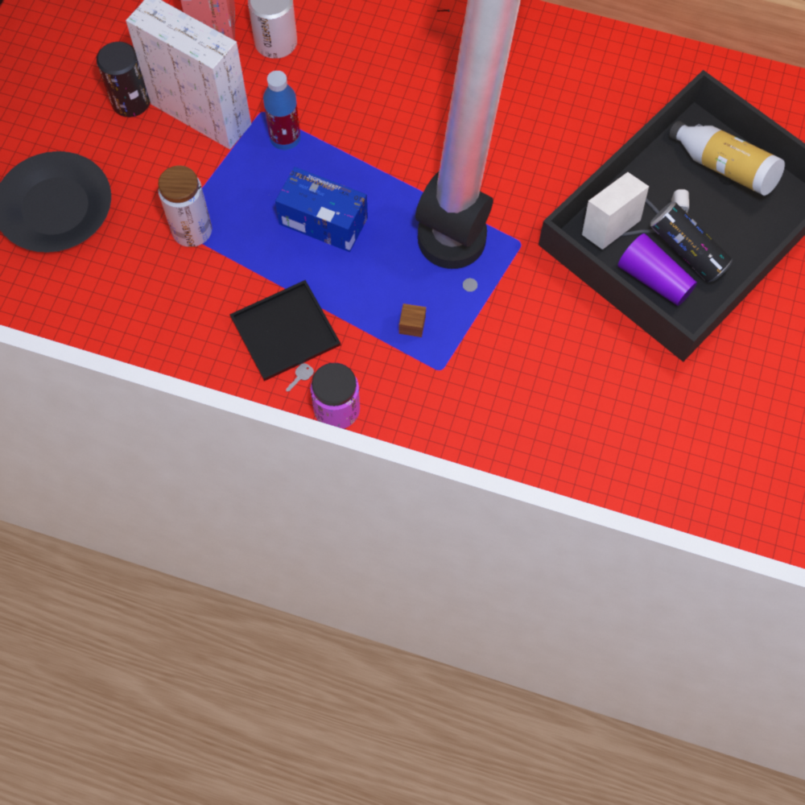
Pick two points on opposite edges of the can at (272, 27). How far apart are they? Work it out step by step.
Physical span ~ 7.1 cm
Endpoints: (252, 30), (295, 25)
Span in pixels = sqrt((295 - 252)**2 + (30 - 25)**2) = 43 px
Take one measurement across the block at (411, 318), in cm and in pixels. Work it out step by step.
Physical span ~ 4.7 cm
Endpoints: (409, 335), (414, 305)
Span in pixels = sqrt((414 - 409)**2 + (335 - 305)**2) = 30 px
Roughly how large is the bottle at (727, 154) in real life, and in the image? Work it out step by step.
Physical span ~ 19.6 cm
Endpoints: (672, 127), (778, 180)
Span in pixels = sqrt((778 - 672)**2 + (180 - 127)**2) = 119 px
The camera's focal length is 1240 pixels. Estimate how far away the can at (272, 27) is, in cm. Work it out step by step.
Distance = focal length * physical span / span in pixels = 1240 * 7.1 / 43 = 204.7 cm
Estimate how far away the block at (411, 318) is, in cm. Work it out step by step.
Distance = focal length * physical span / span in pixels = 1240 * 4.7 / 30 = 194.3 cm
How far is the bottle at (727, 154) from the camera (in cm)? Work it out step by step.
Distance = focal length * physical span / span in pixels = 1240 * 19.6 / 119 = 204.2 cm
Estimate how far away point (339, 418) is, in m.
1.825
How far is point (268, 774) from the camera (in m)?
2.322
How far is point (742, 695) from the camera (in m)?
1.901
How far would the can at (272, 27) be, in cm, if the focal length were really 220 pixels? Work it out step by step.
Distance = focal length * physical span / span in pixels = 220 * 7.1 / 43 = 36.3 cm
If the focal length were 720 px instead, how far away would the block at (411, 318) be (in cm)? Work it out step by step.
Distance = focal length * physical span / span in pixels = 720 * 4.7 / 30 = 112.8 cm
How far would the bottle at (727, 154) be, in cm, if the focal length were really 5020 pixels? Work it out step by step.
Distance = focal length * physical span / span in pixels = 5020 * 19.6 / 119 = 826.8 cm
